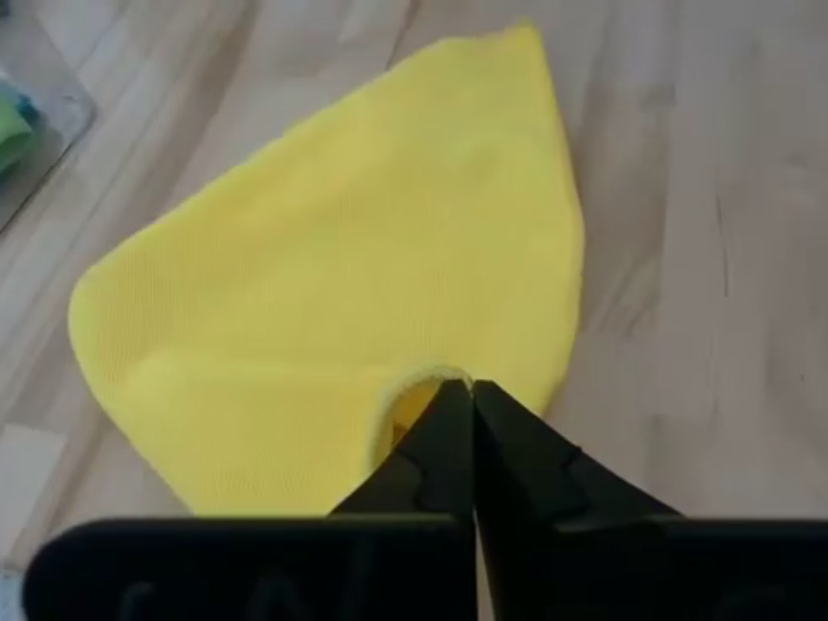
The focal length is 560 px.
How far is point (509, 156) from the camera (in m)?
0.311
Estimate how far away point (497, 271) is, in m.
0.284
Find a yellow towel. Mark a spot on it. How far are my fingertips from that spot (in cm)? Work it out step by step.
Where the fingertips would meet: at (477, 413), depth ≈ 11.0 cm
Yellow towel: at (364, 266), depth ≈ 29.7 cm
Ahead = object depth − fingertip depth = 29.7 − 11.0 = 18.7 cm
Right of the fingertips ≈ -4.2 cm
Down from the fingertips ≈ -4.5 cm
Total distance = √(ahead² + right² + down²) = √(18.7² + (-4.2)² + (-4.5)²) = 19.7 cm
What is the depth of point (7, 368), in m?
0.310
